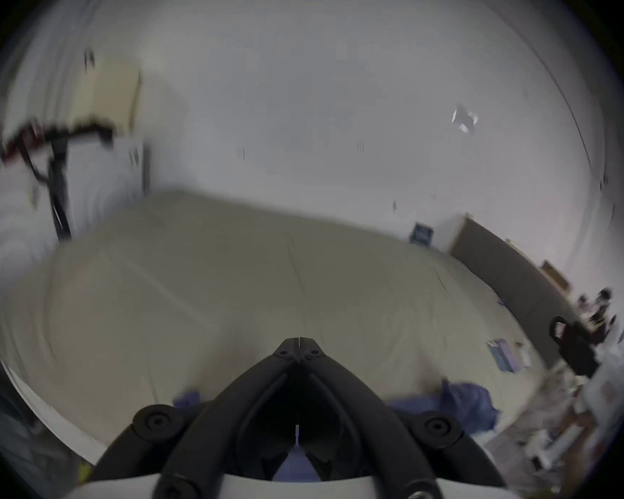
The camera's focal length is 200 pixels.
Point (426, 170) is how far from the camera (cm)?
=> 111
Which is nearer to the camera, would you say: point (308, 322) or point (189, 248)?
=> point (308, 322)
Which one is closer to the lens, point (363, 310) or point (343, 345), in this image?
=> point (343, 345)
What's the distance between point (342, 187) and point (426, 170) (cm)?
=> 56
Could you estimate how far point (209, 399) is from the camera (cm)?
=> 21
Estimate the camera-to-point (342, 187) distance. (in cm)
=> 115
